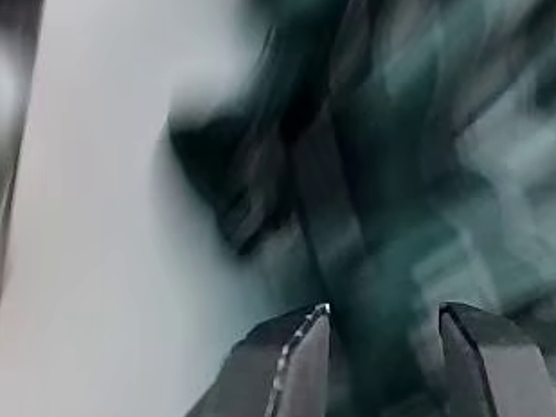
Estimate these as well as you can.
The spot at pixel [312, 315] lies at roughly 9 centimetres from the camera.
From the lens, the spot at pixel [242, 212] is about 18 centimetres away.
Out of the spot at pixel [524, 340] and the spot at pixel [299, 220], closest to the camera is the spot at pixel [524, 340].
